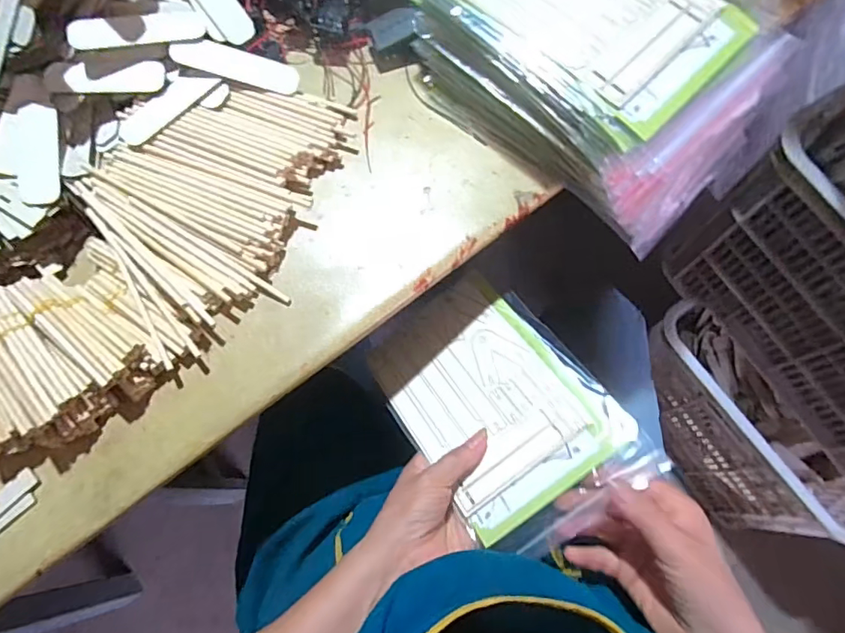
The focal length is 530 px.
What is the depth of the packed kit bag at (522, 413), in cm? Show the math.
Endpoints: (405, 313), (555, 544)
Real size ≈ 24.1 cm
Apparent size = √((555 - 405)² + (544 - 313)²) = 275 px
Distance = focal length · real size / apparent size = 530 · 24.1 / 275 = 46.4 cm
